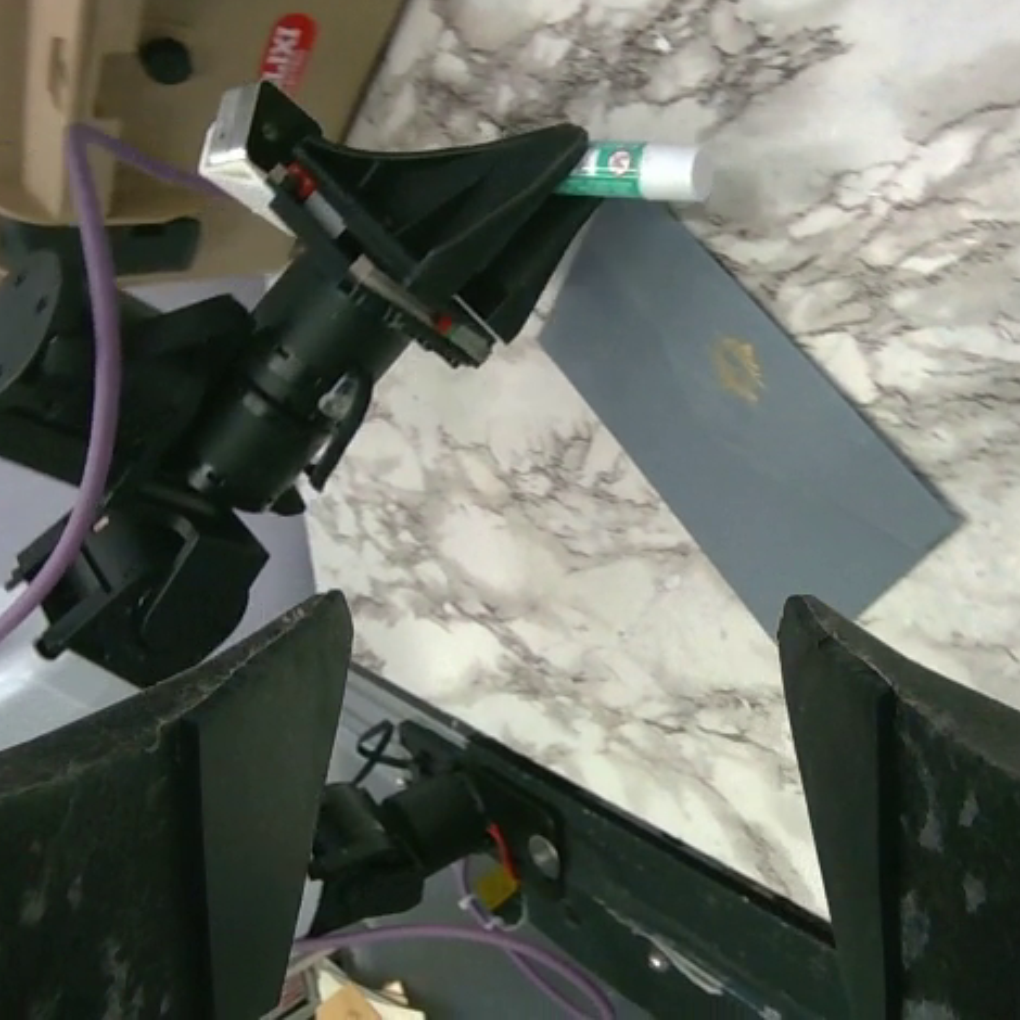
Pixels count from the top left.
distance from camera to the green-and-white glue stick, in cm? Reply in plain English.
The distance between the lens and the green-and-white glue stick is 30.8 centimeters.
